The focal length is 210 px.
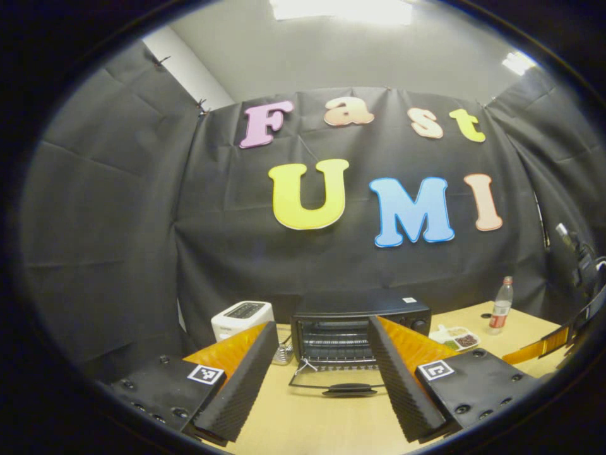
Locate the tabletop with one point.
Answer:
(291,423)

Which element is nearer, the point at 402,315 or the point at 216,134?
the point at 402,315

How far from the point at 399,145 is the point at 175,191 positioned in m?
1.15

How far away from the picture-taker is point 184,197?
0.94m

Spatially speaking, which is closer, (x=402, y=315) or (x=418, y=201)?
(x=402, y=315)

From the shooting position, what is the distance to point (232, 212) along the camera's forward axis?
880mm

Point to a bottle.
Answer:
[501,306]

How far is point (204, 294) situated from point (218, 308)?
0.10 meters

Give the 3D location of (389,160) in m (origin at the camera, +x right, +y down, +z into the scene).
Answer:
(0.389, -0.348, 0.811)

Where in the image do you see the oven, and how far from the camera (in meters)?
[360, 325], 0.613 meters

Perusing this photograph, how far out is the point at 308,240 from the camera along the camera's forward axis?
31.74 inches

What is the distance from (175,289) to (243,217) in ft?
1.69

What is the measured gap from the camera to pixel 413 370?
60 mm

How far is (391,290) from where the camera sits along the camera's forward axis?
23.74 inches

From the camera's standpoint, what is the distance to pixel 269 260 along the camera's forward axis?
0.82 meters

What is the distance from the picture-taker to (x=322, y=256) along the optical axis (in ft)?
2.60

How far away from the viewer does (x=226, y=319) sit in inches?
19.22

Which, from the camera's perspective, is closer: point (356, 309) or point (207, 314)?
point (356, 309)

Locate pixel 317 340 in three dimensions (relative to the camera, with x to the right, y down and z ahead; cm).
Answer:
(4.1, 40.9, 55.2)

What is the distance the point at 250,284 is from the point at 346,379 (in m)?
0.59
